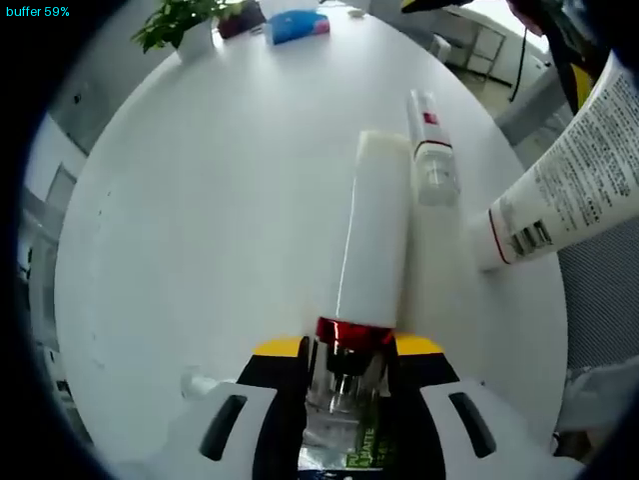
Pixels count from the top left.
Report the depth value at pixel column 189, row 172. 0.167 metres
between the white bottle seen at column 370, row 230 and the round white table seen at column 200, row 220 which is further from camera The round white table
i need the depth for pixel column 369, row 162 0.122 metres
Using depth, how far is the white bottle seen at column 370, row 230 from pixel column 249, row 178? 0.116 metres
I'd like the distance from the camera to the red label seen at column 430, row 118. 0.140 metres
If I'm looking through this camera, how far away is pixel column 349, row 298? 0.098 metres
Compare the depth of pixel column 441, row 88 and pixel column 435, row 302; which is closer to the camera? Pixel column 435, row 302
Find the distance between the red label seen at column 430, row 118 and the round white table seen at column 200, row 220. 0.210 metres
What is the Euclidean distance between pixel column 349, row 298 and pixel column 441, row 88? 0.292 metres
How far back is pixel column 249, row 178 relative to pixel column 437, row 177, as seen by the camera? 0.026 metres
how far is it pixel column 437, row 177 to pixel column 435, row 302 0.086 metres
